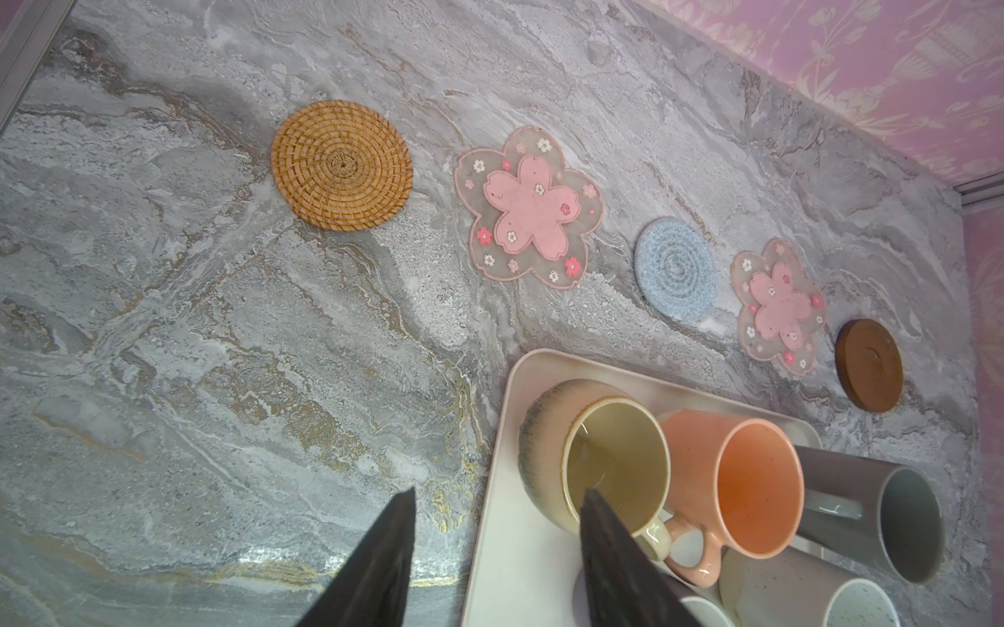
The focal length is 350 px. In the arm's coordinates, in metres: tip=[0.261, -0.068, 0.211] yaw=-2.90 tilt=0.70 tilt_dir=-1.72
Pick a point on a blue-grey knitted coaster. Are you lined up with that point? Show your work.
Blue-grey knitted coaster: pixel (674, 264)
Going straight down, the gripper lands at: (416, 418)
Offset right in the image ~ 0.265 m
Offset up in the image ~ 0.141 m
Image right, in the arm's axes = (cos(yaw), sin(yaw)) = (cos(-2.90), sin(-2.90)) = (-0.971, -0.239)
Image up, in the arm's axes = (-sin(yaw), cos(yaw)) = (0.239, -0.971)
Move = offset right * image right + offset up * image up = 0.265 * (-0.971, -0.239) + 0.141 * (0.239, -0.971) = (-0.224, -0.200) m
Goal = tip + move = (0.261, -0.068) + (-0.224, -0.200) = (0.037, -0.268) m
Distance to move = sqrt((-0.224)**2 + (-0.200)**2) = 0.300 m
Lined up (within 0.02 m)? 0.300 >= 0.02, so no
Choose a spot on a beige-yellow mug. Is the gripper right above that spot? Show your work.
Beige-yellow mug: pixel (591, 436)
Going straight down, the gripper lands at: (416, 418)
Offset right in the image ~ 0.145 m
Offset up in the image ~ -0.017 m
Image right, in the arm's axes = (cos(yaw), sin(yaw)) = (cos(-2.90), sin(-2.90)) = (-0.971, -0.239)
Image up, in the arm's axes = (-sin(yaw), cos(yaw)) = (0.239, -0.971)
Move = offset right * image right + offset up * image up = 0.145 * (-0.971, -0.239) + (-0.017) * (0.239, -0.971) = (-0.145, -0.018) m
Goal = tip + move = (0.261, -0.068) + (-0.145, -0.018) = (0.116, -0.086) m
Distance to move = sqrt((-0.145)**2 + (-0.018)**2) = 0.146 m
Lined up (within 0.02 m)? 0.146 >= 0.02, so no
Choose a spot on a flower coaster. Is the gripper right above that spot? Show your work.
Flower coaster: pixel (535, 203)
Going straight down, the gripper lands at: (416, 418)
Offset right in the image ~ 0.107 m
Offset up in the image ~ 0.186 m
Image right, in the arm's axes = (cos(yaw), sin(yaw)) = (cos(-2.90), sin(-2.90)) = (-0.971, -0.239)
Image up, in the arm's axes = (-sin(yaw), cos(yaw)) = (0.239, -0.971)
Move = offset right * image right + offset up * image up = 0.107 * (-0.971, -0.239) + 0.186 * (0.239, -0.971) = (-0.059, -0.206) m
Goal = tip + move = (0.261, -0.068) + (-0.059, -0.206) = (0.202, -0.274) m
Distance to move = sqrt((-0.059)**2 + (-0.206)**2) = 0.214 m
Lined up (within 0.02 m)? 0.214 >= 0.02, so no
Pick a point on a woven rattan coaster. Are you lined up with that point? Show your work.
Woven rattan coaster: pixel (340, 151)
Going straight down, the gripper lands at: (416, 418)
Offset right in the image ~ -0.069 m
Offset up in the image ~ 0.203 m
Image right, in the arm's axes = (cos(yaw), sin(yaw)) = (cos(-2.90), sin(-2.90)) = (-0.971, -0.239)
Image up, in the arm's axes = (-sin(yaw), cos(yaw)) = (0.239, -0.971)
Move = offset right * image right + offset up * image up = -0.069 * (-0.971, -0.239) + 0.203 * (0.239, -0.971) = (0.116, -0.181) m
Goal = tip + move = (0.261, -0.068) + (0.116, -0.181) = (0.377, -0.249) m
Distance to move = sqrt(0.116**2 + (-0.181)**2) = 0.215 m
Lined up (within 0.02 m)? 0.215 >= 0.02, so no
